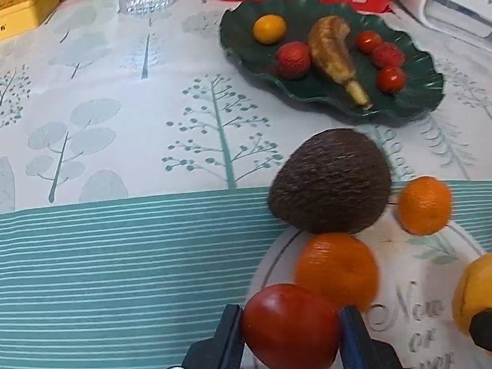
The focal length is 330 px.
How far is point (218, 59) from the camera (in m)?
0.278
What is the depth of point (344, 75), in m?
0.242
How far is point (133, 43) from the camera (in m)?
0.277
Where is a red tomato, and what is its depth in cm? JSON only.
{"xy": [289, 327], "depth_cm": 10.3}
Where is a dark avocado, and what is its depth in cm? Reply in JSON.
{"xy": [334, 185], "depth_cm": 16.3}
